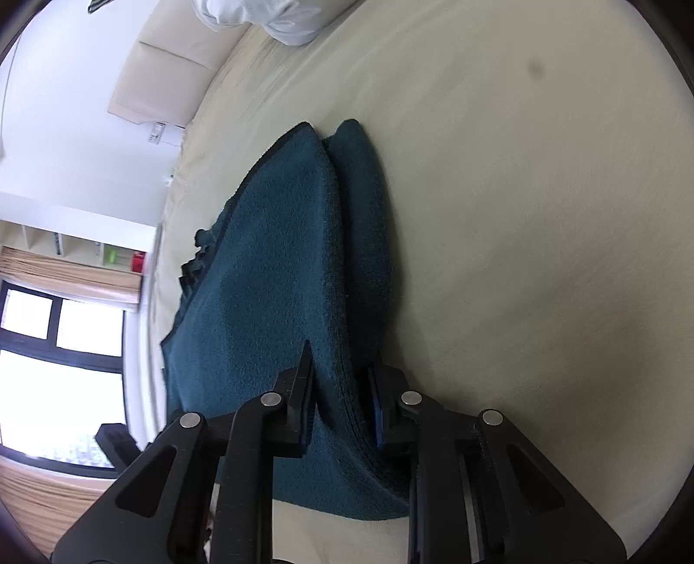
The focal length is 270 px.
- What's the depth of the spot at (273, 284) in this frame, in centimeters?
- 14.5 centimeters.
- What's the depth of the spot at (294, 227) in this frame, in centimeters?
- 14.0 centimeters.
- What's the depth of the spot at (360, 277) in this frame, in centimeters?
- 10.7 centimeters.
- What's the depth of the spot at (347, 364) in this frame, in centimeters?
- 9.1 centimeters.
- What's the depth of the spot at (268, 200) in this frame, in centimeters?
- 16.2 centimeters.
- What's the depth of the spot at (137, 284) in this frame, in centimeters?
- 190.8 centimeters.
